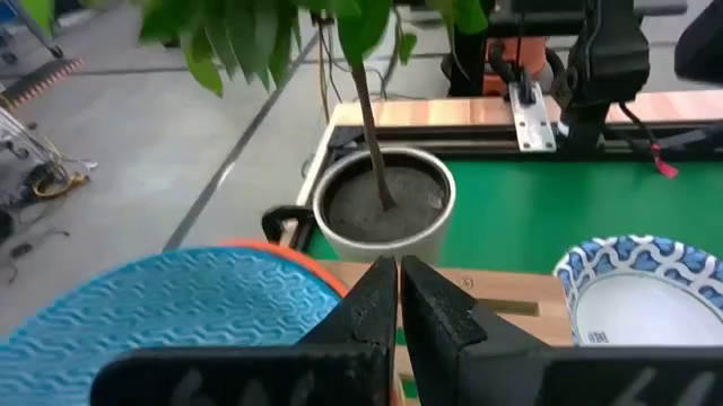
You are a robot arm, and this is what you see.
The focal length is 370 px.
(1) How far does the camera sit from the surface at (325, 246)? Reply in plain English.
Solution: 0.49 meters from the camera.
(2) How far apart are the surface at (325, 246) and the surface at (54, 187) in real space, point to point? Reply in plain English.
Solution: Roughly 2.47 meters in a straight line.
(3) For my depth test, please say which of the surface at (139, 206) and the surface at (388, 105) is the farther object. Reply in plain English.
Solution: My answer is the surface at (139, 206).
